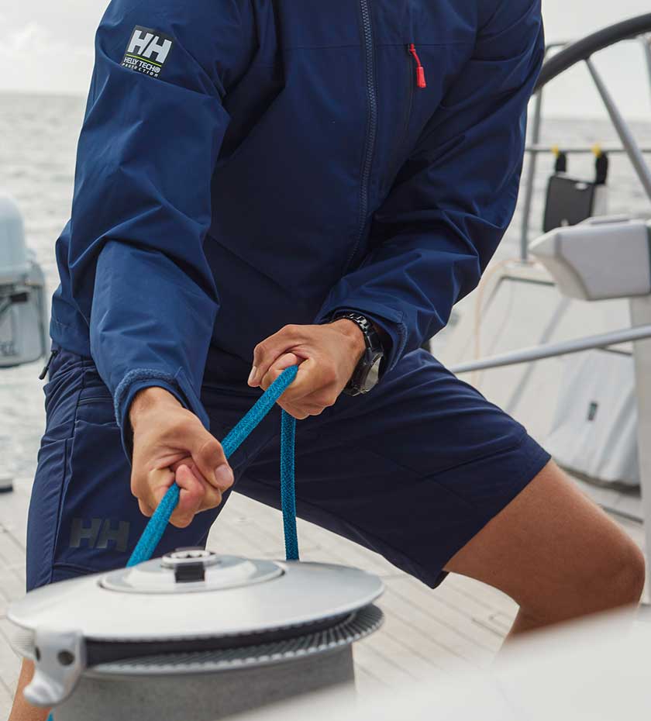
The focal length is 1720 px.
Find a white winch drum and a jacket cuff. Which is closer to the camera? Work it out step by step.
White winch drum: pixel (194, 636), depth: about 118.5 cm
Jacket cuff: pixel (153, 381), depth: about 150.0 cm
Compare the depths: 118.5 < 150.0
Closer: white winch drum
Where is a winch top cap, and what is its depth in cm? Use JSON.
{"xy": [197, 598], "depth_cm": 123.1}
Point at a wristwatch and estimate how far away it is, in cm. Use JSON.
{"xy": [367, 360], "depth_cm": 178.5}
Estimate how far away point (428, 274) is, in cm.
191.5
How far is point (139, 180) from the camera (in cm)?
162.8
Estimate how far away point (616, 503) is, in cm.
381.5
